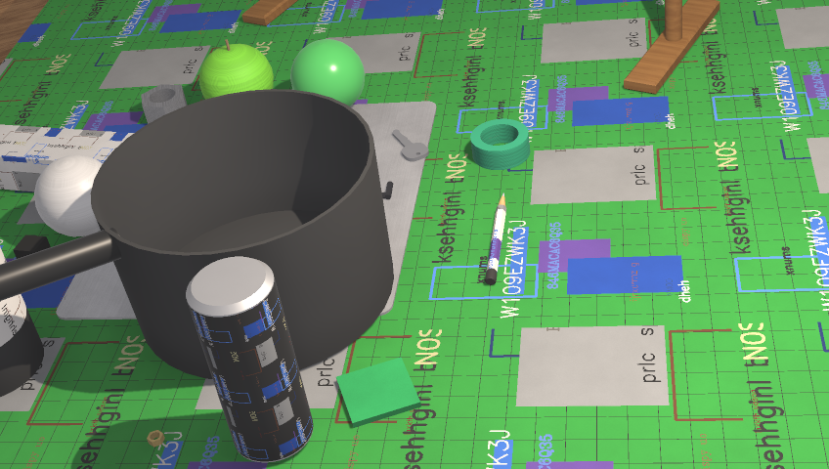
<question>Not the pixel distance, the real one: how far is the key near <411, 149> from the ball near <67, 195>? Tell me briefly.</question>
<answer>28.4 cm</answer>
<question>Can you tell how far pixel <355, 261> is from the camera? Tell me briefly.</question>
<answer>82.8 cm, roughly.</answer>
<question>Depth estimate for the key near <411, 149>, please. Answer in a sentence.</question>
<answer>That's 103.6 cm.</answer>
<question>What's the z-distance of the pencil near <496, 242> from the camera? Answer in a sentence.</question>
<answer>The camera is 91.6 cm from the pencil near <496, 242>.</answer>
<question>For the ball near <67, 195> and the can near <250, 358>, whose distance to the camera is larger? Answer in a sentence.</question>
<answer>The ball is the more distant one.</answer>
